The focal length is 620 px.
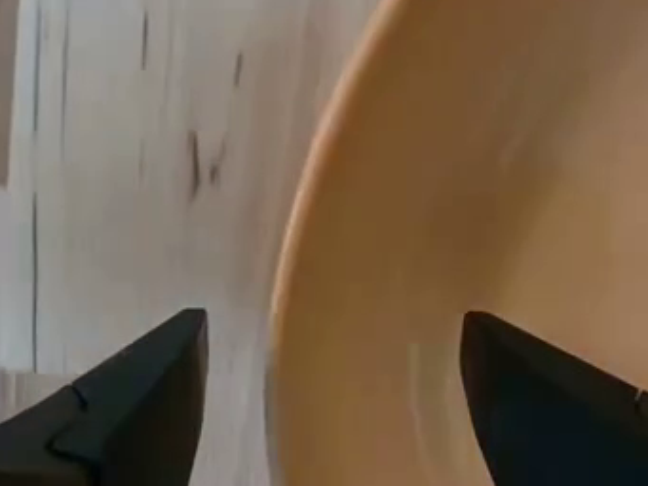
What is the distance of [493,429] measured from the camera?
9.5 cm

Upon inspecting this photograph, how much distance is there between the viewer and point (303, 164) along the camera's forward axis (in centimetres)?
12.7

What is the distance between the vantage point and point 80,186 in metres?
0.12

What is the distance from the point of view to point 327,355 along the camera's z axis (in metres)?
0.12

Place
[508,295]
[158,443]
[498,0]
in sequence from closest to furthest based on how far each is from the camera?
1. [158,443]
2. [498,0]
3. [508,295]

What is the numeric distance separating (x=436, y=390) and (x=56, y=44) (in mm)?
106

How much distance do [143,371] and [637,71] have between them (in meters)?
0.11

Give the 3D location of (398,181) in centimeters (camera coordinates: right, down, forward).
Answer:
(1.4, -1.2, 12.0)

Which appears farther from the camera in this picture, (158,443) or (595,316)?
(595,316)

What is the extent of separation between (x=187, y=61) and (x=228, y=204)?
0.097 feet

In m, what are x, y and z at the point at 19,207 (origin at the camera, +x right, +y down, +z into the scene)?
(-0.063, -0.007, 0.123)

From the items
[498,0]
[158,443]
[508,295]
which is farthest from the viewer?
[508,295]

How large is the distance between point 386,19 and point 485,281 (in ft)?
0.19

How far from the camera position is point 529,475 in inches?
3.35

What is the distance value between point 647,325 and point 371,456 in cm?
6.7

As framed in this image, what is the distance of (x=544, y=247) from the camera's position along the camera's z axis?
0.13m

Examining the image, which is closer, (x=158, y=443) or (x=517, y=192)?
(x=158, y=443)

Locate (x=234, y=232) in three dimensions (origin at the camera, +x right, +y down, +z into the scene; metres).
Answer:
(-0.019, -0.002, 0.129)

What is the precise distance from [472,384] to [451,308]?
31 mm

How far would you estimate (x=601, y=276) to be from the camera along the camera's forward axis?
0.14m

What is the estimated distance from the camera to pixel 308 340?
0.12 m

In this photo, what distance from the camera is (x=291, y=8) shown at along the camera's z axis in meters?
0.12
